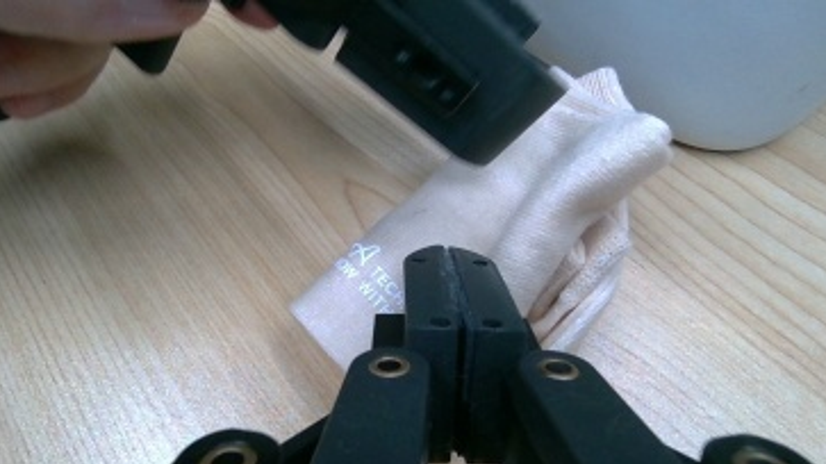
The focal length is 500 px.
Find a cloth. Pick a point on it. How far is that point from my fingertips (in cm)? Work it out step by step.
Where the fingertips would meet: at (443, 301), depth ≈ 11.2 cm
Cloth: at (531, 210), depth ≈ 10.6 cm
Ahead = object depth - fingertip depth = 10.6 - 11.2 = -0.6 cm
Right of the fingertips ≈ 1.8 cm
Down from the fingertips ≈ -2.0 cm
Distance = sqrt(ahead^2 + right^2 + down^2) = sqrt((-0.6)^2 + 1.8^2 + (-2.0)^2) = 2.8 cm
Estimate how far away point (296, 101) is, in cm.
17.5
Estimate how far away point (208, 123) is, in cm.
17.0
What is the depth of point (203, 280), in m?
0.138
